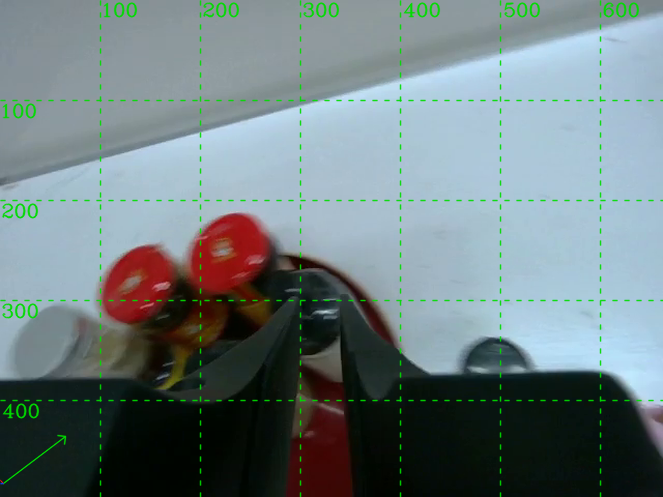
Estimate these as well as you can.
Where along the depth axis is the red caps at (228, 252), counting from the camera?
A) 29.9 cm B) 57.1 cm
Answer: A
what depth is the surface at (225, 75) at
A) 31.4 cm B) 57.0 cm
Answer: B
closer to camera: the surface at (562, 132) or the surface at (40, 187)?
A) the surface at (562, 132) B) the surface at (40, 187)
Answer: A
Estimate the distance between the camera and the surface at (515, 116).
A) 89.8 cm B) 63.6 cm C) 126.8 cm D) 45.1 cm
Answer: D
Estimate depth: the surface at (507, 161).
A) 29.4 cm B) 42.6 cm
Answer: B
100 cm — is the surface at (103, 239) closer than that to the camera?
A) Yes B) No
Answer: A
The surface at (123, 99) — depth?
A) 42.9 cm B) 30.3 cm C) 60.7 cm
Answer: C
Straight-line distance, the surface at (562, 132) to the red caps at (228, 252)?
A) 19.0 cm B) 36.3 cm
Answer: B
